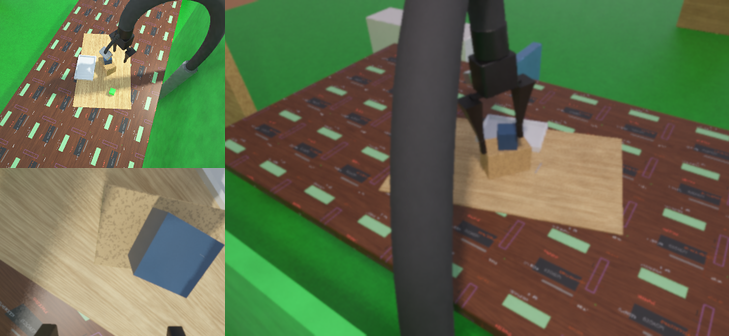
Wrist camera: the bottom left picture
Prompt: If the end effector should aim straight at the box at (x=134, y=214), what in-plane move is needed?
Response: Right 1.4 centimeters / up 7.1 centimeters.

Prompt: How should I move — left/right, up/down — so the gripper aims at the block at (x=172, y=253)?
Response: Right 3.6 centimeters / up 5.2 centimeters.

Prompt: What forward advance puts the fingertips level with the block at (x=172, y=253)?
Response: 0.7 centimeters.

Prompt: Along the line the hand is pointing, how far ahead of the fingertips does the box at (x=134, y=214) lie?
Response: 4.5 centimeters.

